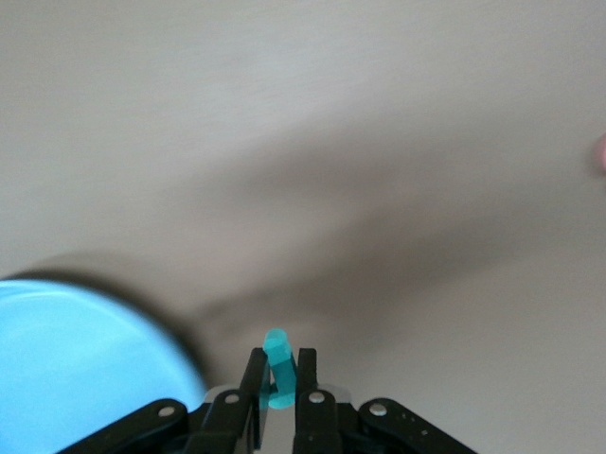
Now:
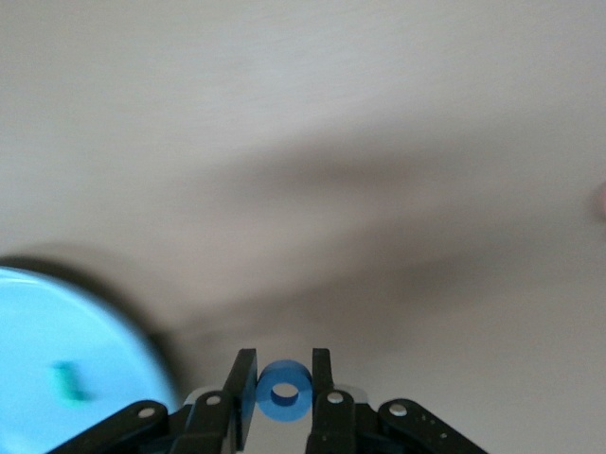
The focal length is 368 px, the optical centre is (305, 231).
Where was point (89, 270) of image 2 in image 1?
[109, 276]
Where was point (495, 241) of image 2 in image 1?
[495, 207]
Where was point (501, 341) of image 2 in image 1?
[510, 303]
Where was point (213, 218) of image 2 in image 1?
[223, 212]
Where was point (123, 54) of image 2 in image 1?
[122, 64]
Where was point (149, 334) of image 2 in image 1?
[174, 331]
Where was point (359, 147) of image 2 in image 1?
[356, 130]
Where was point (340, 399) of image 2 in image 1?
on the gripper
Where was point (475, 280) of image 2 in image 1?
[480, 247]
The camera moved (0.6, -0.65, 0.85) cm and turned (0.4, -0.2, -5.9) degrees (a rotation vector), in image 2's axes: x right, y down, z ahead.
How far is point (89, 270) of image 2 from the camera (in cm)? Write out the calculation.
Same point in image 1: (109, 276)
Lens distortion: small
Without the rotation = (109, 276) rotated by (-0.4, 0.2, 5.9) degrees = (107, 258)
Parallax in x = 107 - 89 = 18 px
Pixels from centre = 107 - 305 = -198 px
Depth = (focal length * move right - pixels from centre * move ahead) / parallax = (368 * 0.6 - (-198) * 0.85) / 18 = (220.8 - (-168.3)) / 18 = 389.1 / 18 = 21.6 cm
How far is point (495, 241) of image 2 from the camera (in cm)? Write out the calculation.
Same point in image 1: (495, 207)
Lens distortion: small
Without the rotation = (495, 207) rotated by (-0.4, 0.2, 5.9) degrees = (498, 229)
Parallax in y = 229 - 241 = -12 px
Pixels from centre = 229 - 231 = -2 px
Depth = (focal length * move down - pixels from centre * move ahead) / parallax = (368 * (-0.65) - (-2) * 0.85) / (-12) = (-239.2 - (-1.7)) / (-12) = -237.5 / (-12) = 19.8 cm
